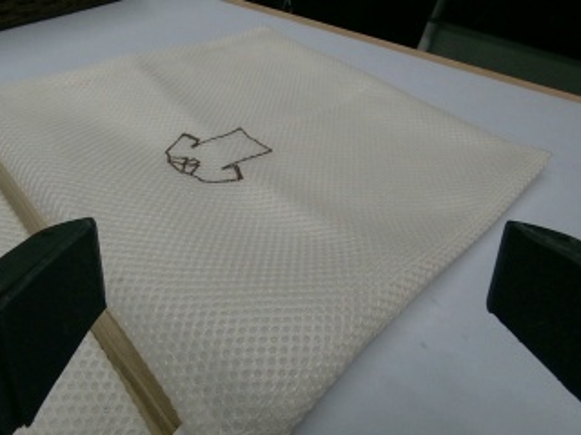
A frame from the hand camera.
[request] Verify: the spot at (97, 410) has smaller depth from the camera than the spot at (353, 78).
[reply] Yep
[request] What's the depth of the spot at (236, 49) in this frame? Answer in millimeters. Roughly is fine.
[reply] Roughly 381 mm
[request] How much further away from here is the spot at (207, 118) than the spot at (369, 417)? Answer in millimeters. Roughly is fine.
[reply] Roughly 138 mm
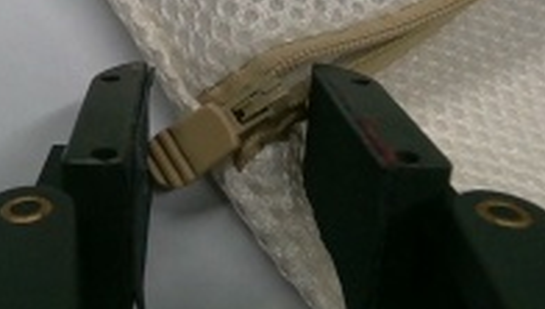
[request] Verify: the spot at (112, 15) has smaller depth from the camera than the spot at (134, 143).
[reply] Nope
[request] What's the depth of the spot at (443, 243) in this frame? Answer in millimeters. Roughly is fine.
[reply] Roughly 73 mm
[request] How much further away from here is the spot at (526, 62) than the spot at (298, 84)? Answer in millimeters. Roughly is fine.
[reply] Roughly 28 mm
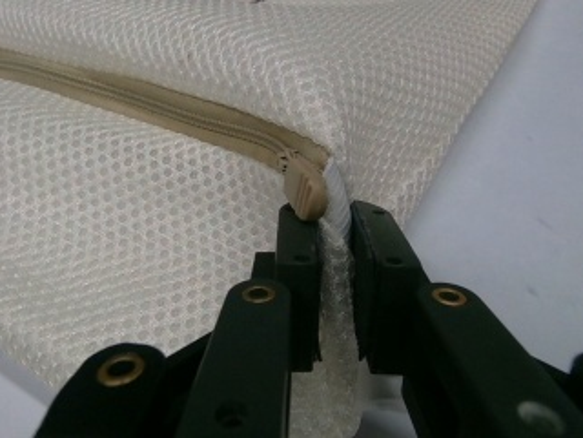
[request] Verify: the spot at (569, 161) has smaller depth from the camera than the spot at (372, 198).
[reply] Nope
[request] What's the depth of the spot at (48, 312) in this frame? Answer in millimeters. Roughly is fine.
[reply] Roughly 107 mm
[request] How much further away from here is the spot at (560, 203) than the spot at (392, 287)? Answer in millimeters. Roughly is fine.
[reply] Roughly 62 mm
